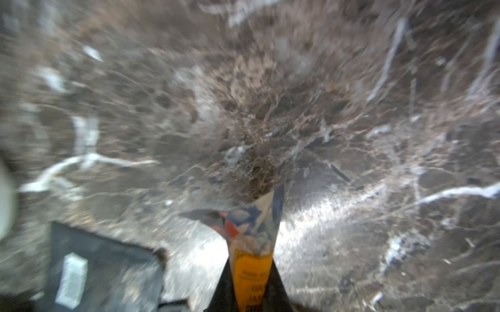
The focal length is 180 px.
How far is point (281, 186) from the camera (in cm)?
11.6
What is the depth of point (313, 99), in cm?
10.6
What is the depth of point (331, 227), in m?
0.119
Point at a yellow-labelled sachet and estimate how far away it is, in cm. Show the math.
Position in the image: (252, 267)
Endpoints: (233, 280), (266, 284)
Span in pixels = sqrt((266 - 233)**2 + (284 - 280)**2) = 33 px
True span ~ 1.2 cm
Depth = focal length * true span / span in pixels = 180 * 1.2 / 33 = 6.5 cm
